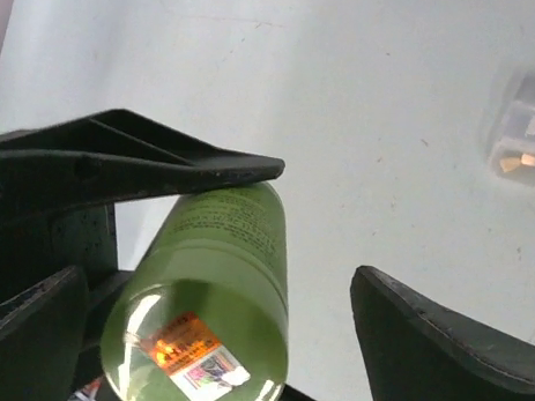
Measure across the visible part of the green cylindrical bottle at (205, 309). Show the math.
Physical size: about 4.4 cm
Edges: (113, 309), (285, 309)
Size in the image = 285 - 113 = 172 px
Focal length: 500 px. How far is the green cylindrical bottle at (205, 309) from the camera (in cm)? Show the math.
Distance from the camera = focal length * physical size / size in the image = 500 * 4.4 / 172 = 12.8 cm
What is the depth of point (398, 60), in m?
0.415
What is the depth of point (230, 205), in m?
0.169
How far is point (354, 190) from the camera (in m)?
0.432
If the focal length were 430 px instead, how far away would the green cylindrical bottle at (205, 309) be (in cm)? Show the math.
Distance from the camera = focal length * physical size / size in the image = 430 * 4.4 / 172 = 11.0 cm
